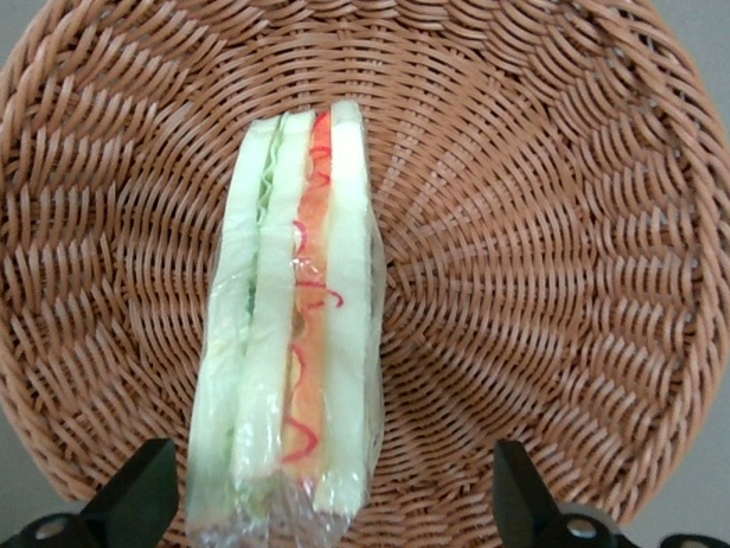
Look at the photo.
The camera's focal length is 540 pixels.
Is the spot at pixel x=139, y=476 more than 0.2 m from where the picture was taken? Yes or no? no
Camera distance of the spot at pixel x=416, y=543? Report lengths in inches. 9.7 in
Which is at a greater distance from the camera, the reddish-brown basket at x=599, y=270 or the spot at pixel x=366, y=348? the reddish-brown basket at x=599, y=270
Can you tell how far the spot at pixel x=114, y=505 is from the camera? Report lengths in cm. 11.5 cm
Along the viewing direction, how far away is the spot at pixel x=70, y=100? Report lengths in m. 0.206 m
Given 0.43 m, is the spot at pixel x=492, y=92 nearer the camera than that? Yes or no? yes
